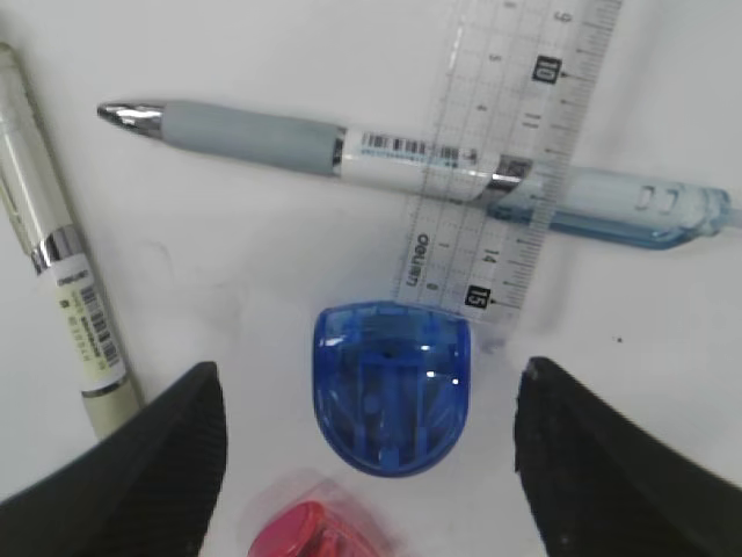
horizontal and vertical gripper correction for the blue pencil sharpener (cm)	0.6 right, then 0.9 down
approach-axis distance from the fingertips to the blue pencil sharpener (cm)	0.8
